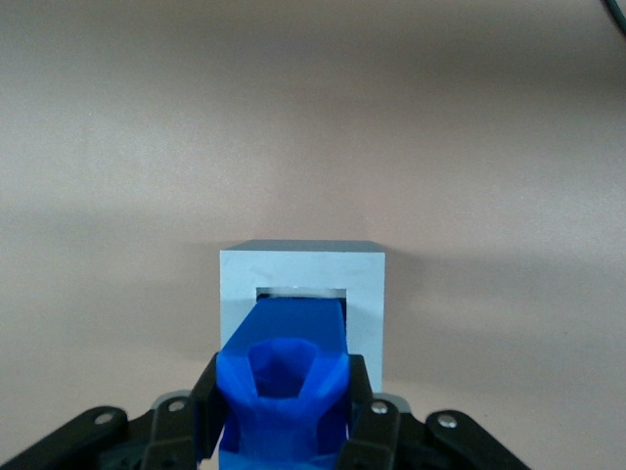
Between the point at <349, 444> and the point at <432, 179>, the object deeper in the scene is the point at <432, 179>.
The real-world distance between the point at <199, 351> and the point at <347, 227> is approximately 0.149 m.
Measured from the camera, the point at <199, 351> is 0.290 m away.
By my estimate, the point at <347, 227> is 0.285 m from the camera.
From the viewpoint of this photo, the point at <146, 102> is 0.285 m away.
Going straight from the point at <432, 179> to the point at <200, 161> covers 0.176 m.
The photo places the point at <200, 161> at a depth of 0.286 m.
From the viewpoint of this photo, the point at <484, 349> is 0.285 m away.
